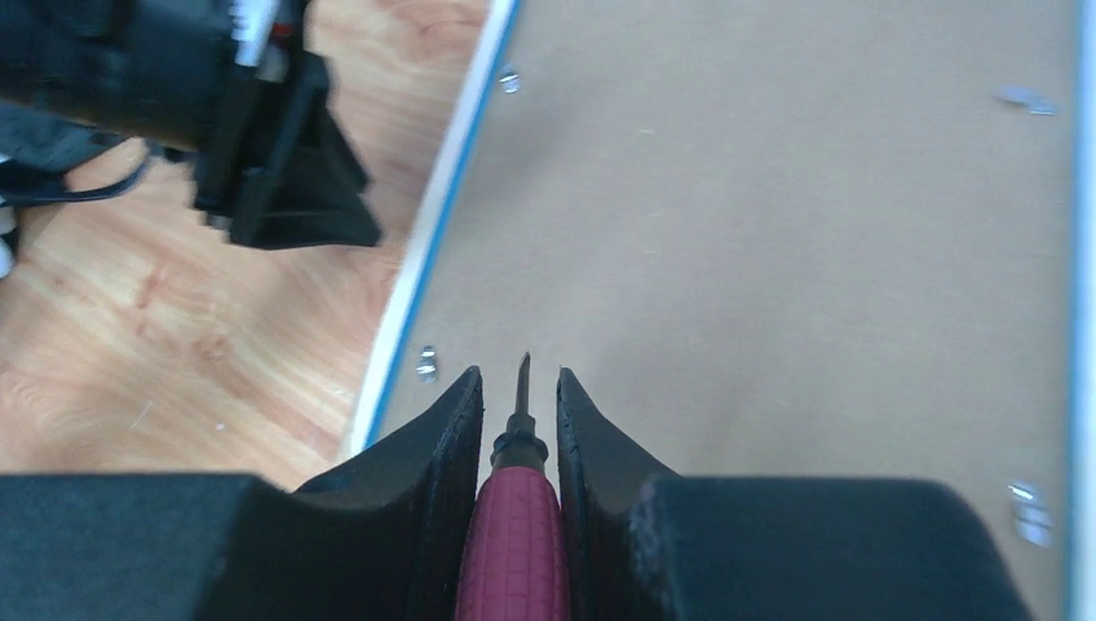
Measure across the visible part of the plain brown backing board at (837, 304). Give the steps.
Physical size ≈ 31.6 cm
Edge pixels: (424, 296), (1068, 310)
Size in the image = √((1068 − 424)² + (310 − 296)²) = 644 px
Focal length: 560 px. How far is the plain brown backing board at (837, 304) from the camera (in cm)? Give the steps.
Depth = focal length × physical size ÷ size in the image = 560 × 31.6 ÷ 644 = 27.5 cm
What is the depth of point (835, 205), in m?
0.285
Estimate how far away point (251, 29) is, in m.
0.221
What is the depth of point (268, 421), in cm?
34.5
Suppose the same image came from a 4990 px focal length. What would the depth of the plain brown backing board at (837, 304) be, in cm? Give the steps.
Depth = focal length × physical size ÷ size in the image = 4990 × 31.6 ÷ 644 = 244.9 cm
